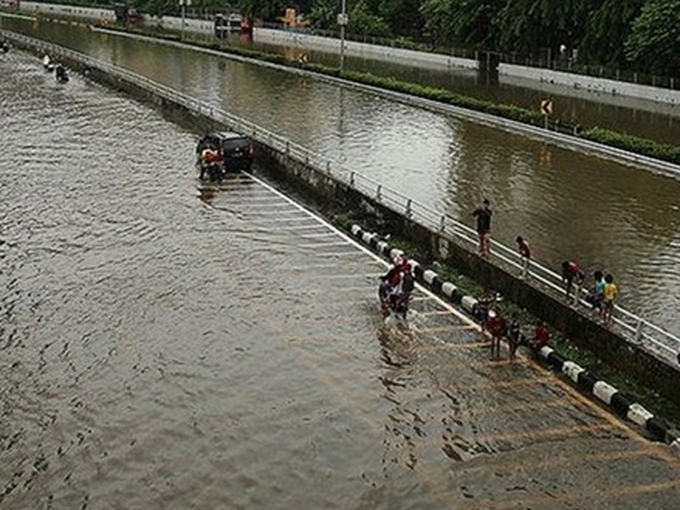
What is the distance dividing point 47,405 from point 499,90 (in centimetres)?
5016

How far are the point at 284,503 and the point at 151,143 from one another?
32.4 metres

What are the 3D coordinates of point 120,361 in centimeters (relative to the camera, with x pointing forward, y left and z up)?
(1991, 420, -204)

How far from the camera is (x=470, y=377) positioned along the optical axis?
19.0 meters

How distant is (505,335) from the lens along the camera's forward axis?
20490mm

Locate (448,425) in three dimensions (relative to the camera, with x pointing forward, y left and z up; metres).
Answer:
(16.93, -1.79, -2.81)

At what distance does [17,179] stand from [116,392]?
20.9m

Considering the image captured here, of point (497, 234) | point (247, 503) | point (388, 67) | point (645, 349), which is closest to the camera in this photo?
point (247, 503)

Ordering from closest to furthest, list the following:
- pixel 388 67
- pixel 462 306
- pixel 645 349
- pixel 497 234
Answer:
pixel 645 349, pixel 462 306, pixel 497 234, pixel 388 67

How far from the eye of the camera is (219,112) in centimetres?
4887

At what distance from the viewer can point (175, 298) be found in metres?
23.7

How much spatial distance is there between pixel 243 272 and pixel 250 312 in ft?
10.3

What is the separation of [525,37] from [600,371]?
2235 inches

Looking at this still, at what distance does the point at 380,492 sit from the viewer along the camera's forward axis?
14856 mm

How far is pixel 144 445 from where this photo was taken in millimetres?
16340

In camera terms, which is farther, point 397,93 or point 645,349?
point 397,93

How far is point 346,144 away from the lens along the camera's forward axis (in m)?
42.6

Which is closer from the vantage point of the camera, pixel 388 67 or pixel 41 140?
pixel 41 140

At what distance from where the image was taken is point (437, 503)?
1451 centimetres

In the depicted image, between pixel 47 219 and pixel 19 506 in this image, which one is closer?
pixel 19 506

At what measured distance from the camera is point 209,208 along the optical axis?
3254 cm

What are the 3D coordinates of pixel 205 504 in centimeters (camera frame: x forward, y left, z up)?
(1452, 188, -348)

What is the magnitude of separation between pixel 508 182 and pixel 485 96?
86.6ft
